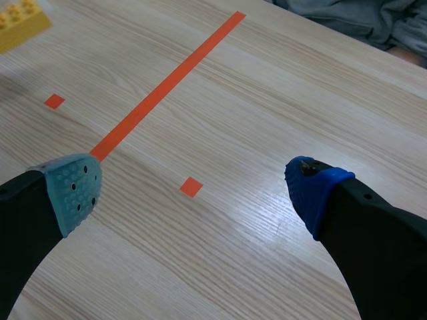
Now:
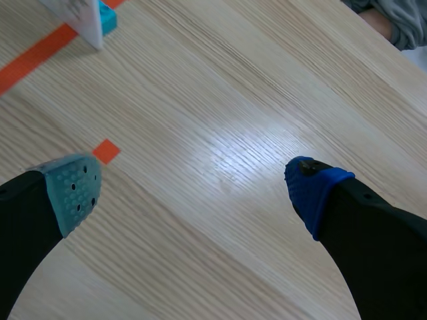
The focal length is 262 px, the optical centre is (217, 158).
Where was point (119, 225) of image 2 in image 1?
[209, 247]
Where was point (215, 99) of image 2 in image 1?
[272, 134]
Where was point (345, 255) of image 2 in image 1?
on the gripper
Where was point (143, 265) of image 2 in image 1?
[235, 283]
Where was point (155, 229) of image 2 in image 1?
[240, 249]
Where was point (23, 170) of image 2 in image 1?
[128, 208]
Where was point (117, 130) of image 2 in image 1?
[196, 169]
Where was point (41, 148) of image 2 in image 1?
[140, 189]
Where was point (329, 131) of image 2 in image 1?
[381, 147]
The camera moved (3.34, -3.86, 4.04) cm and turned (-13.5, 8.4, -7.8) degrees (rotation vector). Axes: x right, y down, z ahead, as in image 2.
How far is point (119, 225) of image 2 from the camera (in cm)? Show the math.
Match in image 1: (209, 247)
Lens distortion: small
With the camera's turn undone = (209, 247) rotated by (13.5, -8.4, 7.8) degrees = (164, 179)
Disparity in y = 179 - 225 = -46 px
Pixels from centre = 179 - 158 = 21 px
Depth = (focal length * move down - pixels from centre * move ahead) / disparity = (262 * (-3.86) - 21 * 4.04) / (-46) = (-1011.32 - 84.84) / (-46) = -1096.16 / (-46) = 23.8 cm
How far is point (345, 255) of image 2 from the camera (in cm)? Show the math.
Match in image 1: it moves with the camera, so can't triangulate
Depth by eye ≈ 8.6 cm
